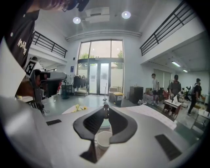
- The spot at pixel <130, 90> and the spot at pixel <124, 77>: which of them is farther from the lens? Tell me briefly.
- I'd go with the spot at pixel <124, 77>.
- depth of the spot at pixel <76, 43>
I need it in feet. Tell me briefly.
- Maybe 10.8 feet.
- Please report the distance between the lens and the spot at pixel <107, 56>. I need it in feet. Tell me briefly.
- Roughly 11.3 feet.
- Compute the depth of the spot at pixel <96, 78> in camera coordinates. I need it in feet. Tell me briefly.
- Its depth is about 11.8 feet.
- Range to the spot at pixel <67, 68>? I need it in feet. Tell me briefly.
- It's 11.1 feet away.
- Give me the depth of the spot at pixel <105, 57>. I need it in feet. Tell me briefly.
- It's about 11.1 feet away.
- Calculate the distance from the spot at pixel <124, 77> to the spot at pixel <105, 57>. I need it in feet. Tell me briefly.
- Approximately 6.5 feet.
